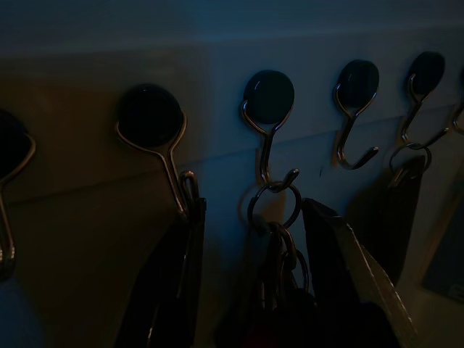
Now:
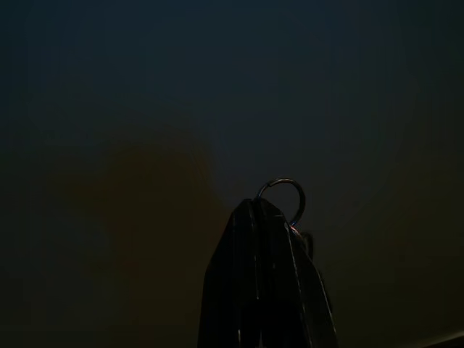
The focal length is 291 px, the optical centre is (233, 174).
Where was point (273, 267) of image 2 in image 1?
on the gripper
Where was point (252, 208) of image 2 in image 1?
on the gripper
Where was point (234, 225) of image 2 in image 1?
on the gripper
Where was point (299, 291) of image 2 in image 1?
on the gripper
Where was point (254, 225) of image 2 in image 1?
on the gripper
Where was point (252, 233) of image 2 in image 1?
on the gripper
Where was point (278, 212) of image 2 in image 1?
on the gripper
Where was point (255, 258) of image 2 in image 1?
on the gripper
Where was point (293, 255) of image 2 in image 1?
on the gripper
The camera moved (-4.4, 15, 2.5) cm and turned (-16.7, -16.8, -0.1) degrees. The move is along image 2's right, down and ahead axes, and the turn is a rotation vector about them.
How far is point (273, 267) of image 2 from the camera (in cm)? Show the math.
In image 1: it moves with the camera, so can't triangulate
Estimated depth: about 7.2 cm
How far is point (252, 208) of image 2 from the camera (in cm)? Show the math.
In image 1: it moves with the camera, so can't triangulate
Estimated depth: about 9.7 cm
